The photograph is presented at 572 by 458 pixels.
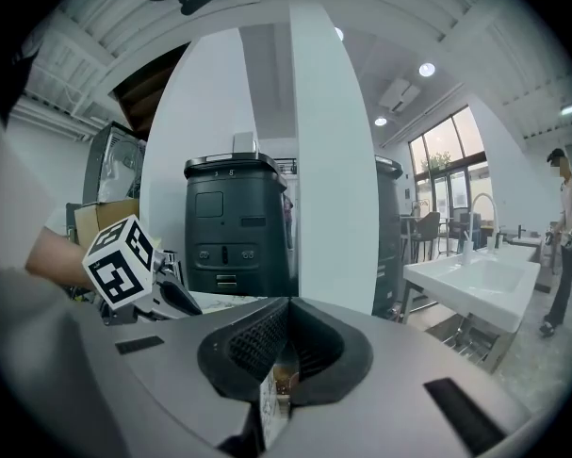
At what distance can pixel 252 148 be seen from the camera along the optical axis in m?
1.743

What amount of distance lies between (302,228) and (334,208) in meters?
0.093

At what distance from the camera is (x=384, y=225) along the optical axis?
2.226ft

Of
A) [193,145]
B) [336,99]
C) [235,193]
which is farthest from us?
[193,145]

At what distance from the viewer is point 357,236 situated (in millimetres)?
340

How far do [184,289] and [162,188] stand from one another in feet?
2.579

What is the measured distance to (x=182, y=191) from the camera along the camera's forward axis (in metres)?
0.850

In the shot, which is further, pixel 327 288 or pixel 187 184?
pixel 187 184

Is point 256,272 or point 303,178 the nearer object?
point 303,178

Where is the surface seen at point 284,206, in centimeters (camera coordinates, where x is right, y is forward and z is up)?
(-1.1, 81.5, 12.8)

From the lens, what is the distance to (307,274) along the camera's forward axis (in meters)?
0.349

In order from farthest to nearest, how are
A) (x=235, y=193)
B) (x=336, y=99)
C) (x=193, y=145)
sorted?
(x=193, y=145) > (x=235, y=193) > (x=336, y=99)

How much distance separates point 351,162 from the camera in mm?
327

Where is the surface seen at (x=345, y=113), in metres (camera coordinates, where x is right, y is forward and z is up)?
(0.166, 0.318, 0.326)

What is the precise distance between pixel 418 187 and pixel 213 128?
18.255 ft

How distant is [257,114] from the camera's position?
123.63 inches

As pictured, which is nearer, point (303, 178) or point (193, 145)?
point (303, 178)

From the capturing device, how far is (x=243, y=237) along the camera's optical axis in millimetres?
669

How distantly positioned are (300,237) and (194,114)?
131.6 centimetres

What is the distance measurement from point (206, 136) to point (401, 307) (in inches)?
73.05

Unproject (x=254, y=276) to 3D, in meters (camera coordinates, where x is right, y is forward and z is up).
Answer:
(-0.155, 0.679, -0.236)

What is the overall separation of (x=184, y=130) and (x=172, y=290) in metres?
1.136

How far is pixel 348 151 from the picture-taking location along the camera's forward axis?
1.067 feet
